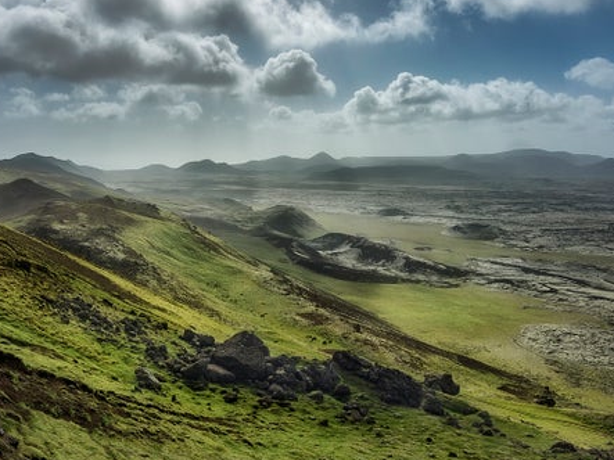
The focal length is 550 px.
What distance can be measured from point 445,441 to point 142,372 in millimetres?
25147

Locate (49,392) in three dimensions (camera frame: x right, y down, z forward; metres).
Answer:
(-13.81, 8.77, 29.01)

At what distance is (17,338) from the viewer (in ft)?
115

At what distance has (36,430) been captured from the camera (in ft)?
79.0

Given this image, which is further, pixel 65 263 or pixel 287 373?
pixel 65 263

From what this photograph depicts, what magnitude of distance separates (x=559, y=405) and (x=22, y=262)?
229ft

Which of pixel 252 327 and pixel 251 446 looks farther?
pixel 252 327

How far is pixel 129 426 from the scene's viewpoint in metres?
30.3

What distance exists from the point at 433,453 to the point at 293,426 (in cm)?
1115

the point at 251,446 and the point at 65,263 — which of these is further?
the point at 65,263

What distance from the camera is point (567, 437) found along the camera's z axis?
180 ft

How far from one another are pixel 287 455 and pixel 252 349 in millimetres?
15095

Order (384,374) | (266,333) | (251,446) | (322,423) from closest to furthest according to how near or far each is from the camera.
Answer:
(251,446) → (322,423) → (384,374) → (266,333)

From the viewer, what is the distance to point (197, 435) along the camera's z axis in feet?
109

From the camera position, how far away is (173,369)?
44558 mm

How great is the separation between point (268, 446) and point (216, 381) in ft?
35.2

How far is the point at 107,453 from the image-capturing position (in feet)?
84.1

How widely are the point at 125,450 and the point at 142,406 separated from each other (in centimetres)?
712

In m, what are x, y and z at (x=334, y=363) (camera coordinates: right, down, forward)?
(2.82, 13.74, 55.58)

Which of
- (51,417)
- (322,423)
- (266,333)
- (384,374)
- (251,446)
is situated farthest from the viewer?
(266,333)

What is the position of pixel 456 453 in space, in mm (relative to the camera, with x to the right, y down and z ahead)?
(11884, 17842, 42911)

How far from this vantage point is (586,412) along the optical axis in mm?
69606

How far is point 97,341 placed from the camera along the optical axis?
141 feet
